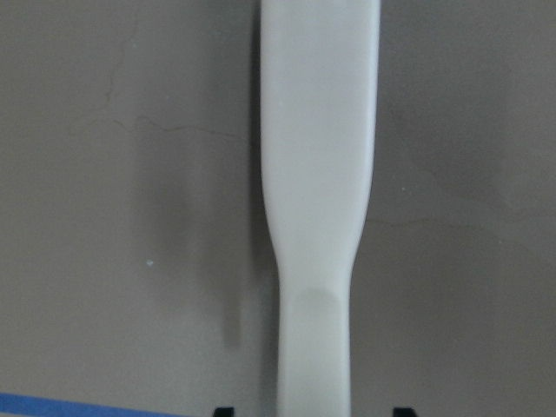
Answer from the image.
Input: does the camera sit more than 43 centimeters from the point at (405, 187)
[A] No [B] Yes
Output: [A] No
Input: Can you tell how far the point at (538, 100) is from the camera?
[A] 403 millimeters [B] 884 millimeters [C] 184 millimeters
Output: [C] 184 millimeters
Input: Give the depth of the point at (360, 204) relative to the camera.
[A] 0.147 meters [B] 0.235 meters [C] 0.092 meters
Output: [A] 0.147 meters
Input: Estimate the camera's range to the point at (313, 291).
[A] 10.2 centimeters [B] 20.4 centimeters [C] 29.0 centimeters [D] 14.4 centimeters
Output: [D] 14.4 centimeters
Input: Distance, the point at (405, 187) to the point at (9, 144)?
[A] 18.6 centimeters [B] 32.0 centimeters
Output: [A] 18.6 centimeters
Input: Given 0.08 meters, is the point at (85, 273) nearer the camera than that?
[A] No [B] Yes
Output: [A] No
